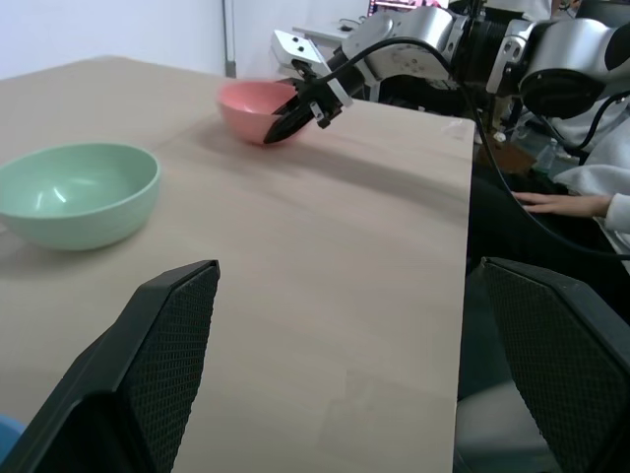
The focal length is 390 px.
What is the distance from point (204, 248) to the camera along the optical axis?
0.34 meters

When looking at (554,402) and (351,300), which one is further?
(351,300)

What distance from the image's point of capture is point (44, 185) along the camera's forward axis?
0.35 metres

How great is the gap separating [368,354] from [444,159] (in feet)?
1.16

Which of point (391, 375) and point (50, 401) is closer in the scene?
point (50, 401)

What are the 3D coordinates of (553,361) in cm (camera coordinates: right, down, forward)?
(4.5, 2.3, 7.3)

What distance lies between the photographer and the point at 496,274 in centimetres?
9.5

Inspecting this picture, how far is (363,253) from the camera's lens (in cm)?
34.8

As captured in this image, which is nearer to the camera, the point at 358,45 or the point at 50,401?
the point at 50,401

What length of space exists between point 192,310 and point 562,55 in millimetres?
374

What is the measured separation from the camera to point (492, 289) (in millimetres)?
97

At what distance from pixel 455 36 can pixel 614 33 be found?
0.12 m

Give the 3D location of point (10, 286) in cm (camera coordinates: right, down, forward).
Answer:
(-23.1, 3.6, 29.0)

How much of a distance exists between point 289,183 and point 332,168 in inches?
2.54

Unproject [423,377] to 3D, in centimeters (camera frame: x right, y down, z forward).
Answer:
(7.0, 9.0, 24.9)

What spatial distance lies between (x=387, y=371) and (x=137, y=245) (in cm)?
23.0

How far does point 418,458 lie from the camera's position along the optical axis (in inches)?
8.20

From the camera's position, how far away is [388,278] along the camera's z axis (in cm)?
32.4

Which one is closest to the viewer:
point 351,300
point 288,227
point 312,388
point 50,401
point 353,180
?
point 50,401

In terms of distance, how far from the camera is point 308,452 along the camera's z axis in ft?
0.68

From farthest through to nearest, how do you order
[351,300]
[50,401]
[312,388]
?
[351,300]
[312,388]
[50,401]

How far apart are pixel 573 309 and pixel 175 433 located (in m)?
0.08

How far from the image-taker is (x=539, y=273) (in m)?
0.08
